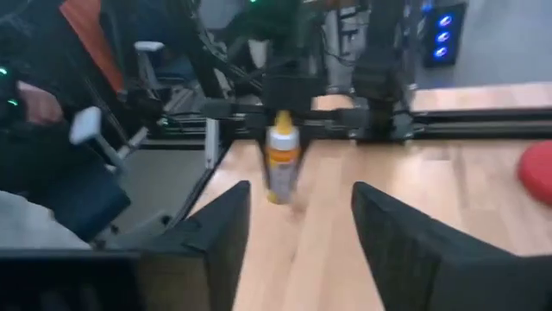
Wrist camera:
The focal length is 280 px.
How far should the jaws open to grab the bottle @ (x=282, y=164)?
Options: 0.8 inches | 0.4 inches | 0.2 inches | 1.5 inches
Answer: 1.5 inches
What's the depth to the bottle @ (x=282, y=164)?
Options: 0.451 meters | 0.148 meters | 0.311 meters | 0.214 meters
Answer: 0.311 meters
